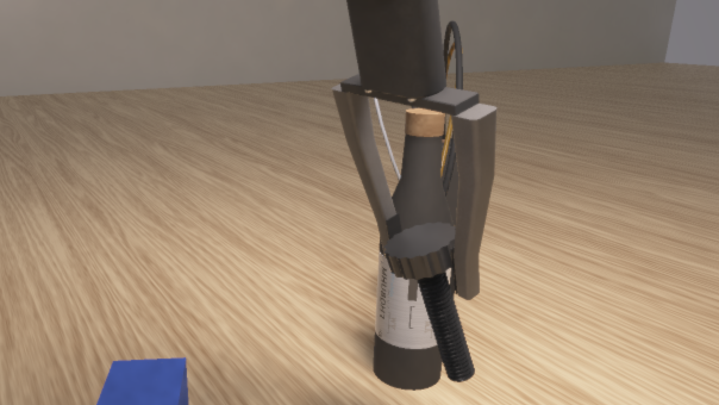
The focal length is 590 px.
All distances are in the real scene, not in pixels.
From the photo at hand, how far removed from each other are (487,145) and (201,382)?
0.33 metres

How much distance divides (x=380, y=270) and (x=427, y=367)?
0.09m

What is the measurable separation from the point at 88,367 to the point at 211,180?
25.34 inches

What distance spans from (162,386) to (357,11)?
285mm

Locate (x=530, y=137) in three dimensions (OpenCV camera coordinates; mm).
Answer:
(457, -174, 1640)

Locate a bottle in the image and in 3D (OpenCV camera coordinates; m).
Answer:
[400,298], at (0.033, 0.078, 0.480)

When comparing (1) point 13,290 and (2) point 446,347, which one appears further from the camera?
(1) point 13,290

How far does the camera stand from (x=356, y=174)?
1.20 metres

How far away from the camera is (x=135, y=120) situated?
173.6 cm

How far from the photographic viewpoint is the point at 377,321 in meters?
0.51

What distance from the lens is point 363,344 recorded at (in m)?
0.57

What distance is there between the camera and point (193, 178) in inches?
44.48

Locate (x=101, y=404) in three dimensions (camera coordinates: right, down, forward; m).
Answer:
(-0.174, 0.136, 0.381)

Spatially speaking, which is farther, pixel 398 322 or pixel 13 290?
pixel 13 290

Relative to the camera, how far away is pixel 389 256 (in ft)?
1.22

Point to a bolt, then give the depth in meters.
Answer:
(429, 260), 0.360 meters

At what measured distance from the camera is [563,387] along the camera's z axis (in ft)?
1.71

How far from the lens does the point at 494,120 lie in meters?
0.29

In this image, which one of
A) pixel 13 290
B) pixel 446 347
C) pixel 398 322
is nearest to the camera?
pixel 446 347
